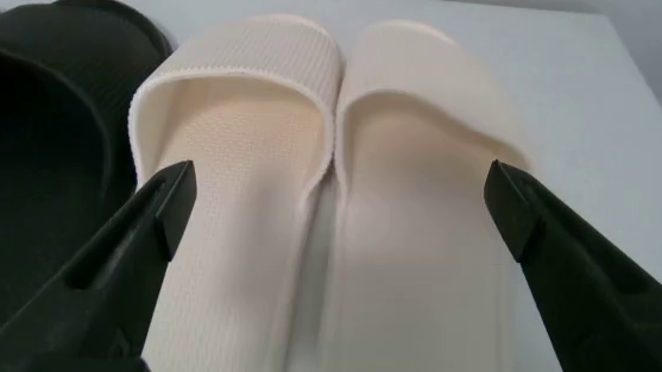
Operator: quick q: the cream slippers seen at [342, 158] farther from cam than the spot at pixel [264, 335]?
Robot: yep
